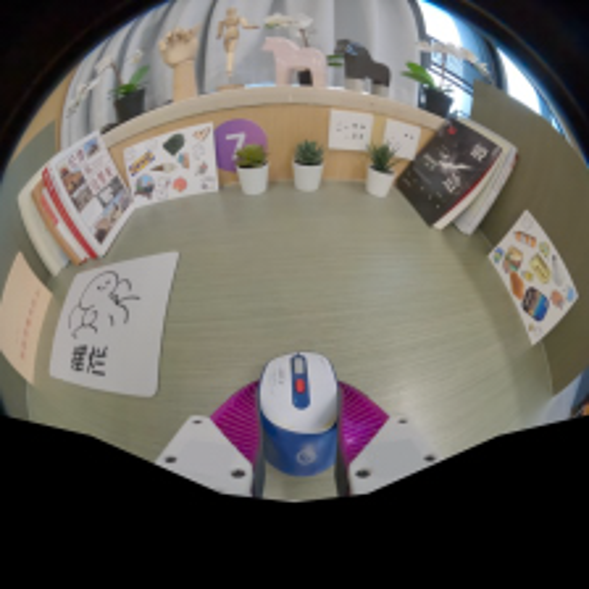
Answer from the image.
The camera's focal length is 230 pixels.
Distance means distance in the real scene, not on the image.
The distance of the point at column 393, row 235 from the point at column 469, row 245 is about 18.3cm.
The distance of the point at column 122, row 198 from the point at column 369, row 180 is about 52.4cm.
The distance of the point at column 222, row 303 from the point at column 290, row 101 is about 37.1cm.
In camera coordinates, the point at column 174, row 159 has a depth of 35.1cm.
